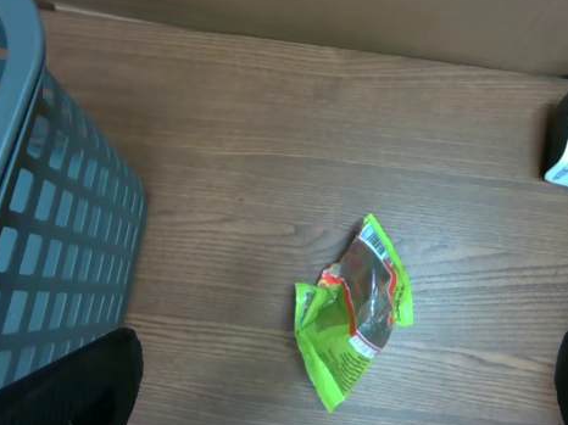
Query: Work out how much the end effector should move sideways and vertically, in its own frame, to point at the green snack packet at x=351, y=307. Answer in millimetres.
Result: The in-plane displacement from the gripper axis to the green snack packet at x=351, y=307 amounts to 7 millimetres right and 194 millimetres down.
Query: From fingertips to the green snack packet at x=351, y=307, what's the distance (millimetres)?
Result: The fingertips are 316 millimetres from the green snack packet at x=351, y=307.
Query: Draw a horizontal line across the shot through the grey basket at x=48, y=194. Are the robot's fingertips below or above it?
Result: In the shot, the robot's fingertips are below the grey basket at x=48, y=194.
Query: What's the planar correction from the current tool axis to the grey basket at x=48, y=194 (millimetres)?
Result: Aligning the claw with the grey basket at x=48, y=194 in gripper coordinates takes 207 millimetres left and 37 millimetres down.
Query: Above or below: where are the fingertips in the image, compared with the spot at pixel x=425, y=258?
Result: In the image, the fingertips are below the spot at pixel x=425, y=258.
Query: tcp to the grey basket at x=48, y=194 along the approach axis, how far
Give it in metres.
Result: It's 0.180 metres.
